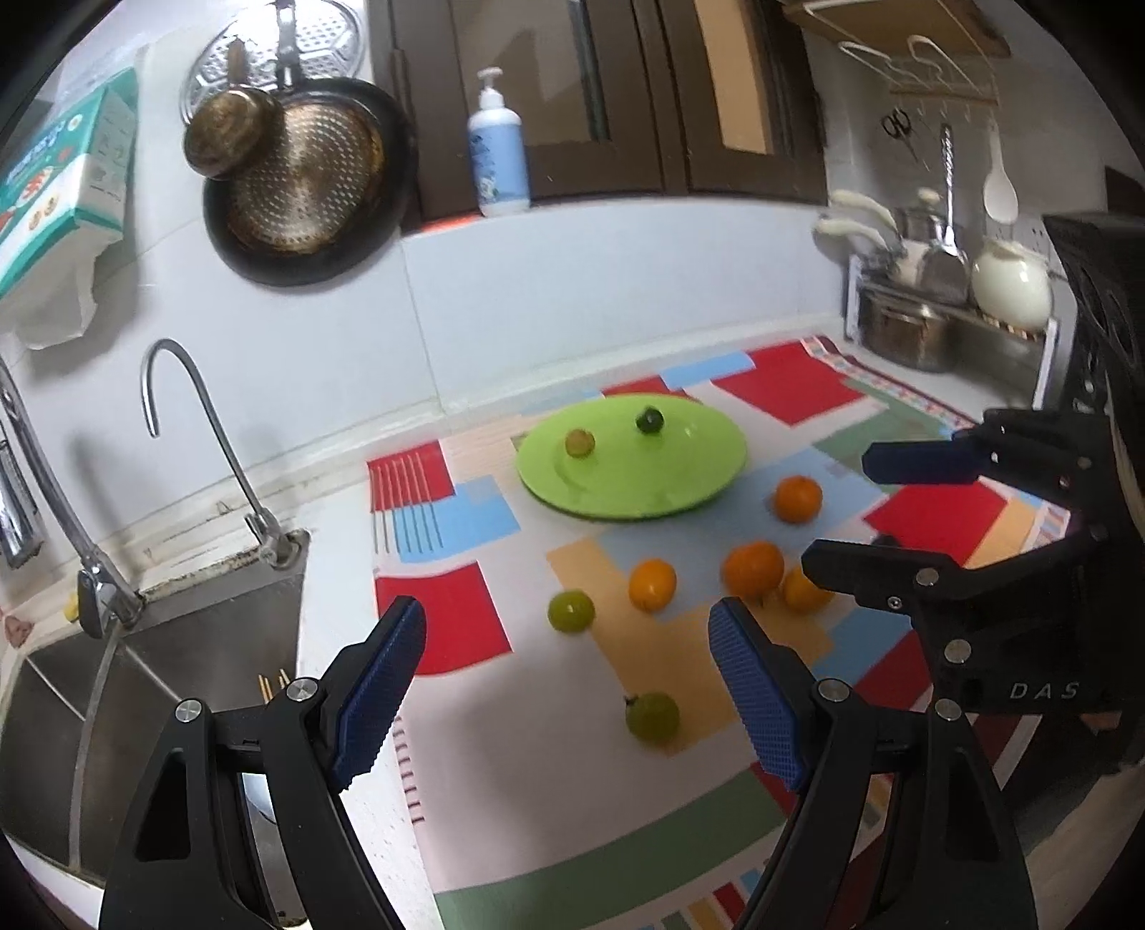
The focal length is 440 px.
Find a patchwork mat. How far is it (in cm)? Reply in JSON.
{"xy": [645, 823], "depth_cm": 16.4}
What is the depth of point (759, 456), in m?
0.41
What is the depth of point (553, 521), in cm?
36.9
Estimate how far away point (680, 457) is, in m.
0.42
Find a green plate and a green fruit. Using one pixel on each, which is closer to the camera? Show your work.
Green plate: at (688, 473), depth ≈ 38.9 cm
Green fruit: at (571, 610), depth ≈ 26.3 cm
Comparison: 26.3 < 38.9
Closer to the camera: green fruit
